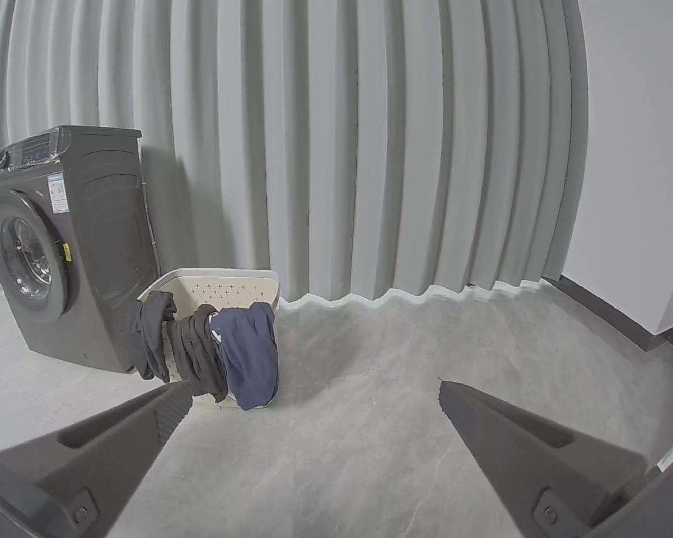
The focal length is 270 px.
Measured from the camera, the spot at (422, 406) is 75 cm away.
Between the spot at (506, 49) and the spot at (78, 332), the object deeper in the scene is the spot at (506, 49).
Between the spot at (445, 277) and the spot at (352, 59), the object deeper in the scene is the spot at (445, 277).
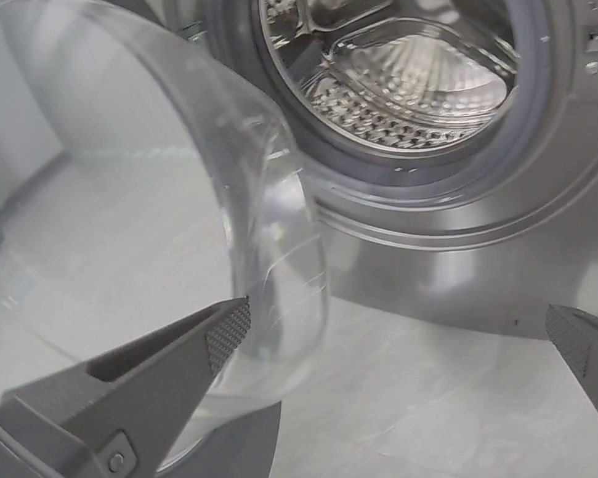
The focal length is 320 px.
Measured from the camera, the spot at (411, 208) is 29 cm away.
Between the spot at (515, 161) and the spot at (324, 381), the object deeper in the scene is the spot at (324, 381).
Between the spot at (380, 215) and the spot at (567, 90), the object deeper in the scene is the spot at (380, 215).
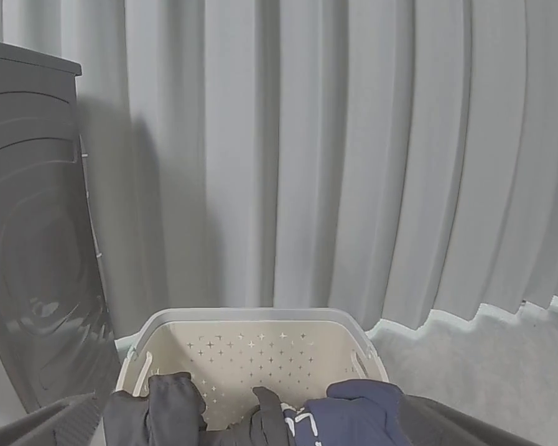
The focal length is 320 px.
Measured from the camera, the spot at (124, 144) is 82 cm away.
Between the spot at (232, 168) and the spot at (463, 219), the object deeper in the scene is the spot at (463, 219).
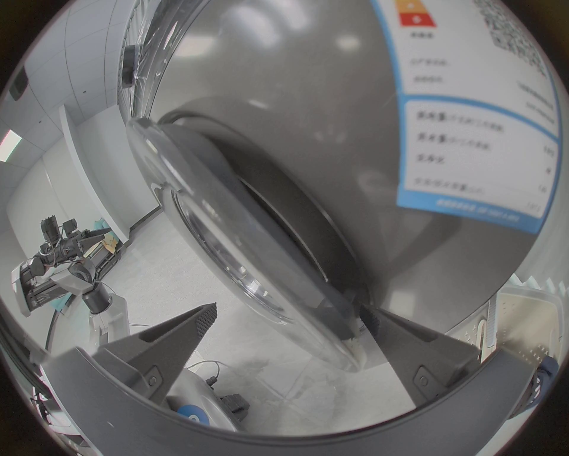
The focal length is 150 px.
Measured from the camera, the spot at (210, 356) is 50 cm away.
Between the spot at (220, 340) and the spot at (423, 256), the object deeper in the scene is the spot at (220, 340).
